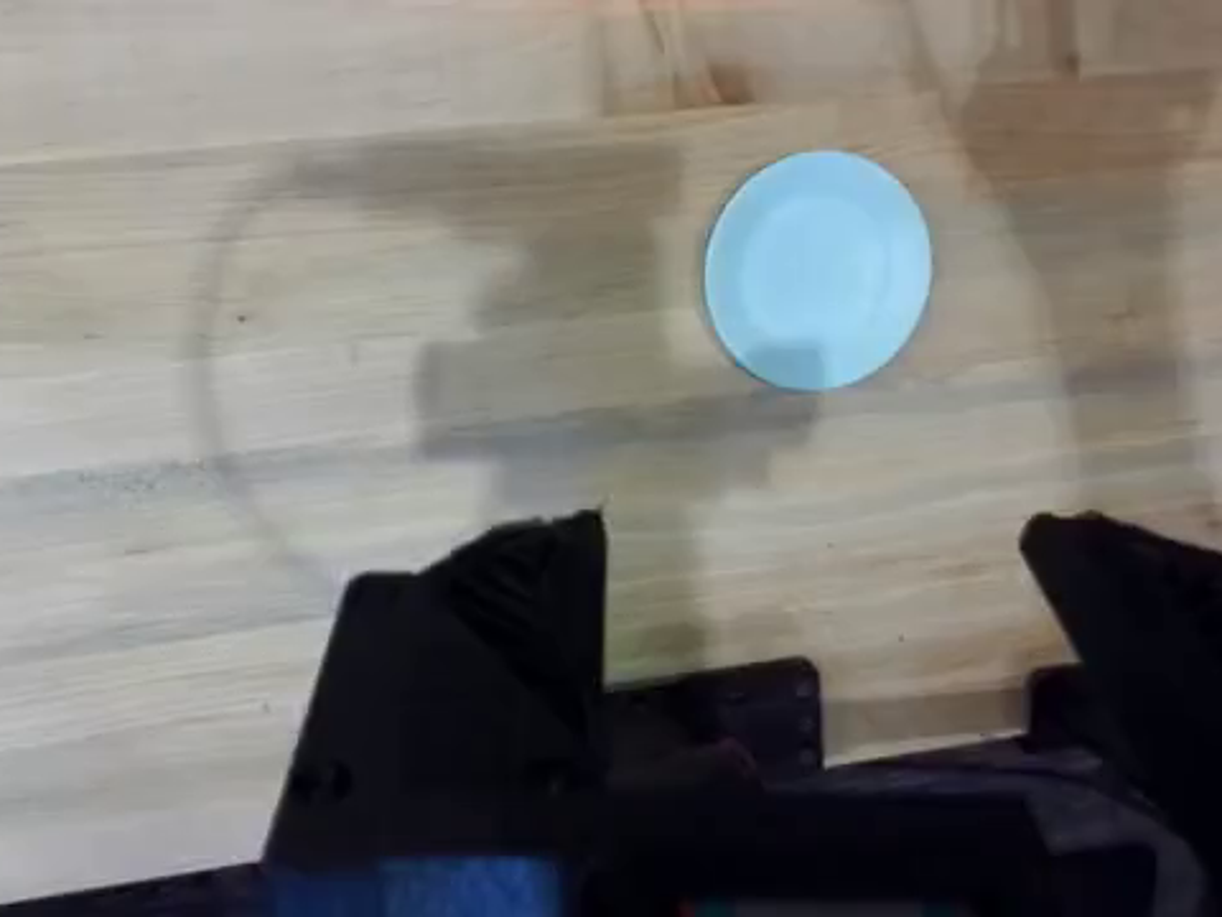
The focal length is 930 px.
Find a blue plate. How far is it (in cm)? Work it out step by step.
Pixel: (821, 238)
Endpoints: (818, 151), (818, 388)
Span in the image = 388 - 151 = 237 px
Physical span: about 11.4 cm
Depth = focal length * physical span / span in the image = 930 * 11.4 / 237 = 44.7 cm
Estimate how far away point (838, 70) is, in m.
0.442
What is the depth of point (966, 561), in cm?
51.2
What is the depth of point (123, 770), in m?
0.478
